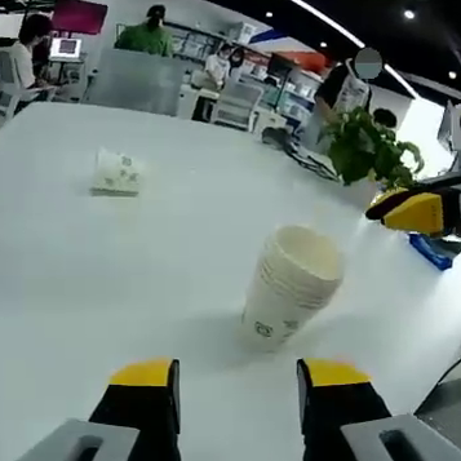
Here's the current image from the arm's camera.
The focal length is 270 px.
- Suppose one were moved onto the camera's line of sight to the other, both keeping their distances. Which of the potted plant or the cup would do the blocking?
- The cup
- Suppose the picture is drawn on a screen starting at its top row. Which shows up first, the cup or the potted plant?
- The potted plant
- Would a camera move just long enough to touch the potted plant be too short to touch the cup?
- No
